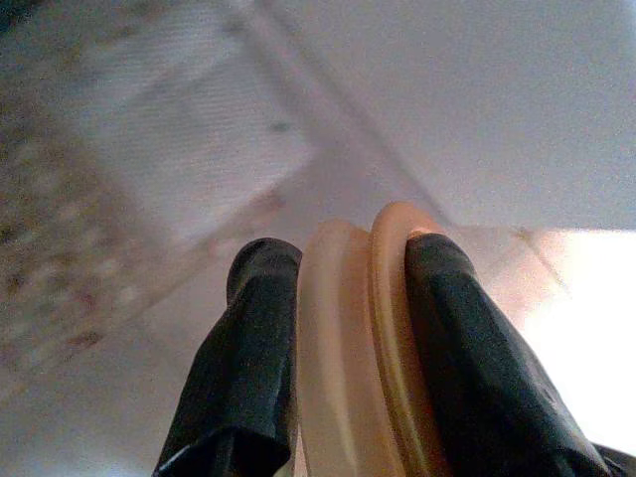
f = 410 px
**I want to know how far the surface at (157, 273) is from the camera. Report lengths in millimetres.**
630 mm

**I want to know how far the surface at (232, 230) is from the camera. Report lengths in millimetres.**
633 mm

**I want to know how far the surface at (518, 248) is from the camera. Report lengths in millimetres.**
703 mm

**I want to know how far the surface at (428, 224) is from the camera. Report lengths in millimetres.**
108 mm

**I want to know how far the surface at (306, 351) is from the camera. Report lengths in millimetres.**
65 mm

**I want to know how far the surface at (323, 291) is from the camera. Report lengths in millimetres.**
73 mm

